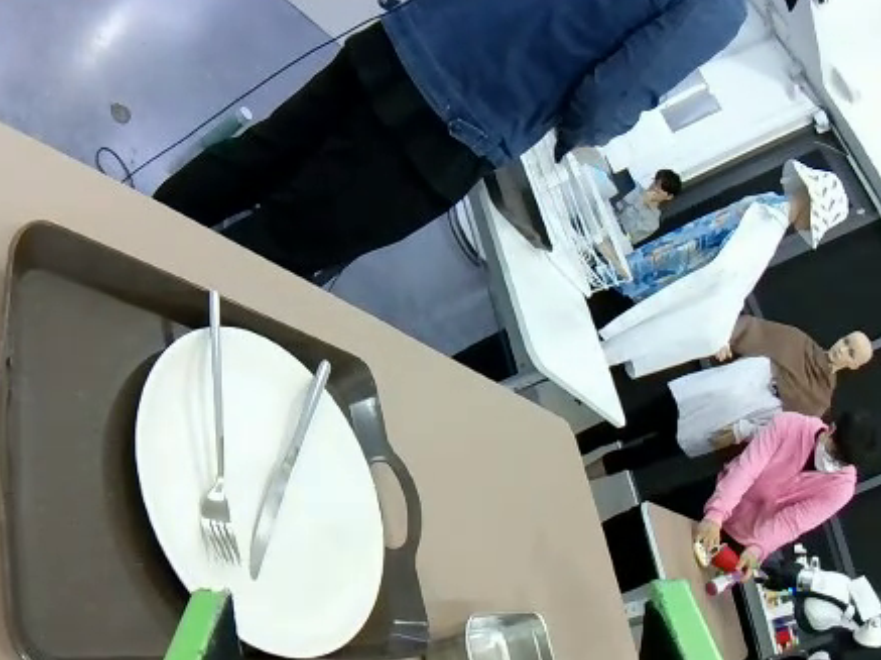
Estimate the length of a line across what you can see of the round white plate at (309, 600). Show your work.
Real size: about 24.9 cm
Edge pixels: (185, 337), (332, 649)
Size in pixels = sqrt((332 - 185)^2 + (649 - 337)^2) = 345 px
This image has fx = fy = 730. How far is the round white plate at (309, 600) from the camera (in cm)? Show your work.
Depth = focal length * real size / size in pixels = 730 * 24.9 / 345 = 52.7 cm
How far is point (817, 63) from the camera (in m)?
3.666
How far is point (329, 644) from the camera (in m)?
0.509
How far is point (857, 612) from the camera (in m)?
0.652
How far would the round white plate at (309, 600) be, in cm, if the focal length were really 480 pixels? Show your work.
Depth = focal length * real size / size in pixels = 480 * 24.9 / 345 = 34.6 cm
